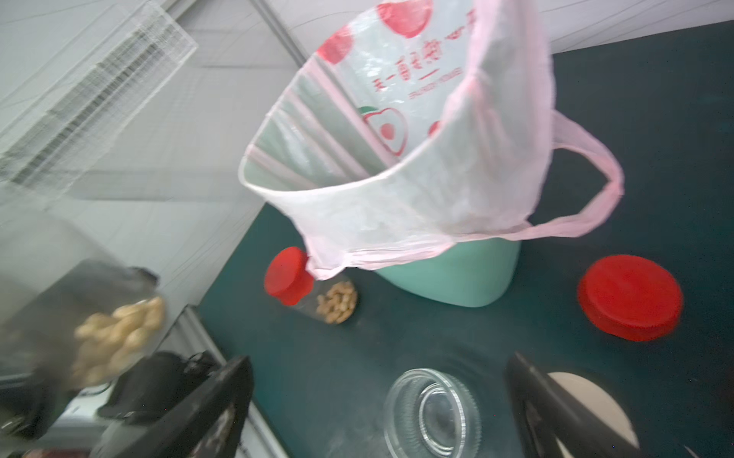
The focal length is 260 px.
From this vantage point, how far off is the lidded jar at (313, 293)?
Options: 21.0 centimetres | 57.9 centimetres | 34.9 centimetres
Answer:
34.9 centimetres
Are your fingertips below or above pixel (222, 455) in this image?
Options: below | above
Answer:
above
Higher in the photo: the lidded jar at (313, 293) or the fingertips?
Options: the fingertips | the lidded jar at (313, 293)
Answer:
the lidded jar at (313, 293)
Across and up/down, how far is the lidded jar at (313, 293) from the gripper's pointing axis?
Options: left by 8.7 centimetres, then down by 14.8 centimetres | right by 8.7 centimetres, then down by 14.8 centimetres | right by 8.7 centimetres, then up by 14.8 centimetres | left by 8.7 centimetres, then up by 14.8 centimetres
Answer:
left by 8.7 centimetres, then down by 14.8 centimetres
